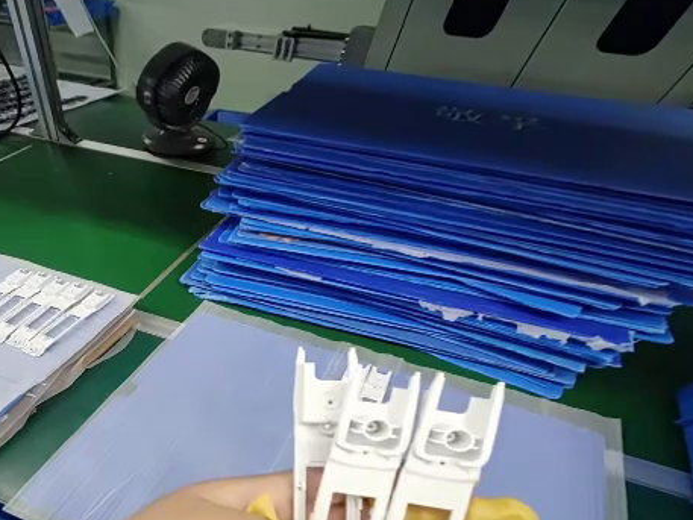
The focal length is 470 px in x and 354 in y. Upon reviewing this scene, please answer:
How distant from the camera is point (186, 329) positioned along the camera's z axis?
0.560 metres

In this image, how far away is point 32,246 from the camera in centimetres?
111.5

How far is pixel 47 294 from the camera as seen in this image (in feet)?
1.657

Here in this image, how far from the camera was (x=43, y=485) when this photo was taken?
0.331 m

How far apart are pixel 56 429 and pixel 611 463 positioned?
57.7 cm

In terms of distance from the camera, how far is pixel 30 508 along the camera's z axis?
30.9 cm

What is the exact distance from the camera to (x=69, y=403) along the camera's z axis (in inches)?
16.72

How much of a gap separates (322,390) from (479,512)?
0.253 ft

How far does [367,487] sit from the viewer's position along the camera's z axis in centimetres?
16.3

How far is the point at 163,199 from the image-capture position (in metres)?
1.153

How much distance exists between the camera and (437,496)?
0.538ft

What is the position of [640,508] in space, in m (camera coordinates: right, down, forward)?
(0.283, 0.325, 0.512)

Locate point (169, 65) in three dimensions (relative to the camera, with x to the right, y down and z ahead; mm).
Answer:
(-331, -464, 949)

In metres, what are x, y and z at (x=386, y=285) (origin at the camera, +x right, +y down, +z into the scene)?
(0.042, 0.043, 0.622)
